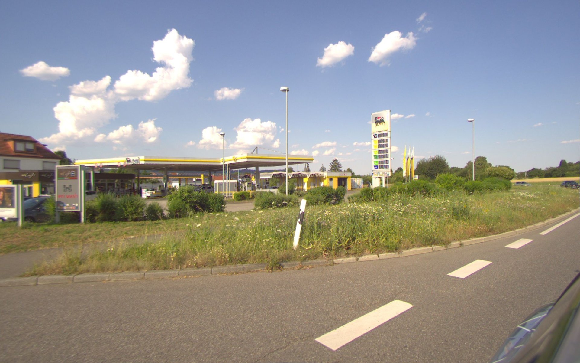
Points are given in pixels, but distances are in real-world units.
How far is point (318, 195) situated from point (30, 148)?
49707mm

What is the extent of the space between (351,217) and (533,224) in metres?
6.65

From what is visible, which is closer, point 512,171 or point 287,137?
point 287,137

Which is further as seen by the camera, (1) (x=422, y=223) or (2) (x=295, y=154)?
(2) (x=295, y=154)

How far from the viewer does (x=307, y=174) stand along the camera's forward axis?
6537 centimetres

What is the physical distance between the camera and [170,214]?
42.5 feet

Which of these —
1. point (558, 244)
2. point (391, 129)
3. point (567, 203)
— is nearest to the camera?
point (558, 244)

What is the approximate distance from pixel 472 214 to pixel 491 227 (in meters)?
1.13

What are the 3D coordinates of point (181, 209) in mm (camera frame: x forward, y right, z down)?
(12886, -4511, 1305)

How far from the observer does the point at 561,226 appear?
31.8ft

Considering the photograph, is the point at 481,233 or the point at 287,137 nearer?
the point at 481,233

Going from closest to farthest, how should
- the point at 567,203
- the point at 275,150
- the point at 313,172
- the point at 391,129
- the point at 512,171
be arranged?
the point at 567,203 → the point at 391,129 → the point at 275,150 → the point at 512,171 → the point at 313,172

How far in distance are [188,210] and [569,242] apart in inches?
532

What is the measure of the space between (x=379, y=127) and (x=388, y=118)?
92cm

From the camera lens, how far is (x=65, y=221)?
11.4 metres

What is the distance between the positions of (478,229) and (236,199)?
3120cm

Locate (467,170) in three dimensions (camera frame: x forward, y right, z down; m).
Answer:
(71.56, 43.35, -1.66)

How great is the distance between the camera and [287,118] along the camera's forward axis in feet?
65.2

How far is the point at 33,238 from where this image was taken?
7.38 m

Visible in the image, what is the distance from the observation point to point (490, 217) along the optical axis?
8513mm

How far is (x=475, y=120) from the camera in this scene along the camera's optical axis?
31.8m

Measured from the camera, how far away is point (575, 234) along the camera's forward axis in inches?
319

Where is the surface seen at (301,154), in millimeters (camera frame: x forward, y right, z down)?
(43954, 2162, -3298)
